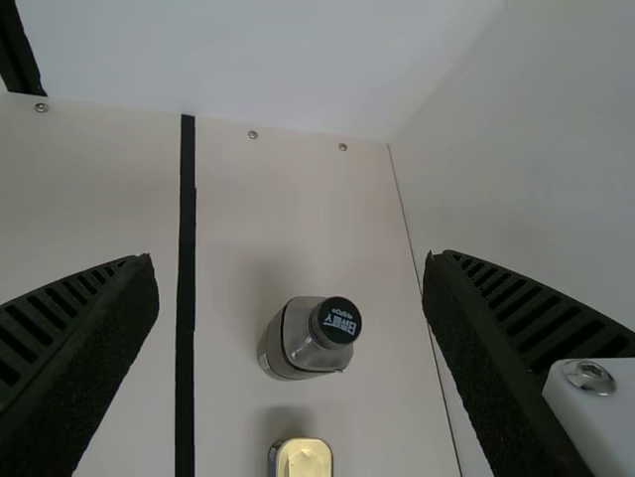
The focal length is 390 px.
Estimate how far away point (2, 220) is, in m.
0.400
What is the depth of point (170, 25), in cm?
41.1
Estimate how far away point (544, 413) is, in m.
0.061
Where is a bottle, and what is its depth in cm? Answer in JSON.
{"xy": [308, 340], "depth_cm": 31.6}
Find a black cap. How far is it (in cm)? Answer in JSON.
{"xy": [335, 318], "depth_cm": 30.5}
